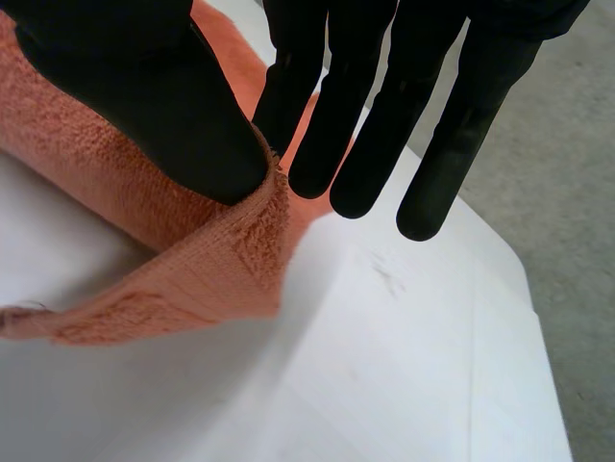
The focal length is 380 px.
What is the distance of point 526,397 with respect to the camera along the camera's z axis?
0.35m

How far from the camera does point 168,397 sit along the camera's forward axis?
0.17 metres

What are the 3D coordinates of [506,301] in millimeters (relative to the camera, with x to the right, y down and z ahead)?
(256, 93, 475)

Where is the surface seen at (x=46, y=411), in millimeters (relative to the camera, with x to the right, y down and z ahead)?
(-95, 67, 138)

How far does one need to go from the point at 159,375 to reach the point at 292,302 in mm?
99

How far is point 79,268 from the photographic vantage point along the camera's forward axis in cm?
17.8

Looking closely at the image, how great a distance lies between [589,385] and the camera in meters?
0.72

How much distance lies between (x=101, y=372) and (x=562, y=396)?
0.89 metres

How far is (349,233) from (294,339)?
140mm

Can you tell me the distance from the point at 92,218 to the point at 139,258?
3.2 cm

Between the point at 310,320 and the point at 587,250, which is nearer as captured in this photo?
the point at 310,320

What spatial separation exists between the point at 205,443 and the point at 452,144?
0.16 meters

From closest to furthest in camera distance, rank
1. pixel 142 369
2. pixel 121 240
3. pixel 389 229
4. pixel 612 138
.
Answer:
pixel 142 369, pixel 121 240, pixel 389 229, pixel 612 138

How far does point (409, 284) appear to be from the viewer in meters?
0.35

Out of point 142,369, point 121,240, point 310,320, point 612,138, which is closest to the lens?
point 142,369

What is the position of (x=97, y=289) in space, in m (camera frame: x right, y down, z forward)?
(-0.097, 0.029, 0.177)

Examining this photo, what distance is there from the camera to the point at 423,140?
25.55 inches

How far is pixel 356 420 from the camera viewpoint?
219mm

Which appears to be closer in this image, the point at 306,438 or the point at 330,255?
the point at 306,438

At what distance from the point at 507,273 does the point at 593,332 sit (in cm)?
28.3

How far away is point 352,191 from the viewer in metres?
0.13

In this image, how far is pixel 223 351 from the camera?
196 millimetres

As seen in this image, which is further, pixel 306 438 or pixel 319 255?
pixel 319 255
